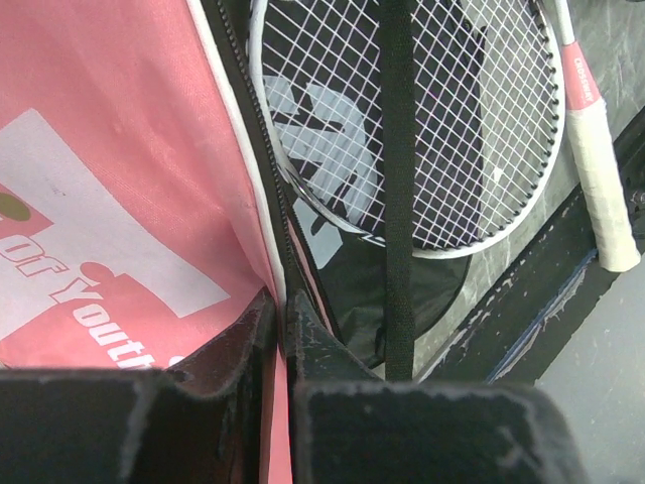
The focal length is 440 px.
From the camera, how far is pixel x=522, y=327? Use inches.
14.9
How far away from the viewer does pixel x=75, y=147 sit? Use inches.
6.6
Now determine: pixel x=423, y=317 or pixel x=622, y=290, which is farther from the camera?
pixel x=622, y=290
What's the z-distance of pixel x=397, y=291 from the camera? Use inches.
10.7
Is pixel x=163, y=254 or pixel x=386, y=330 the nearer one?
pixel x=163, y=254
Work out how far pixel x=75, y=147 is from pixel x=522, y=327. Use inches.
14.2
